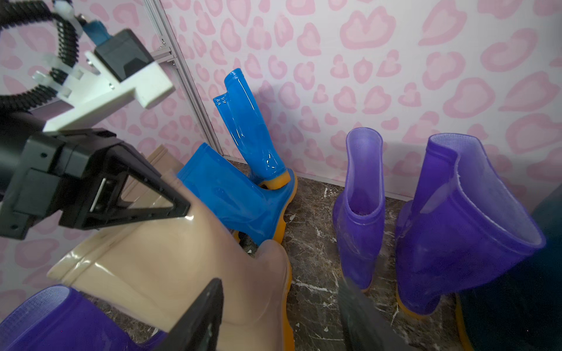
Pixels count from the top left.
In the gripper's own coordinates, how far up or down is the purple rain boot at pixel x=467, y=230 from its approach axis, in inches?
down: 1.7
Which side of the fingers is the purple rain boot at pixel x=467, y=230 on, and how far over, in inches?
right: 7.2
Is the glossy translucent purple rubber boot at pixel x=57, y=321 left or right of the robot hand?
left
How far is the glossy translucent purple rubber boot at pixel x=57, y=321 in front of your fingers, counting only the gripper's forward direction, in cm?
5.0
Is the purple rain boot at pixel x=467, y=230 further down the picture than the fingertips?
no
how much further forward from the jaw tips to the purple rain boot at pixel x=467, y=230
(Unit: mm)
88
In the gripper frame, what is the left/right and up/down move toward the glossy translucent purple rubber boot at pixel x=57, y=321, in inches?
left: 8.7; down: 4.7
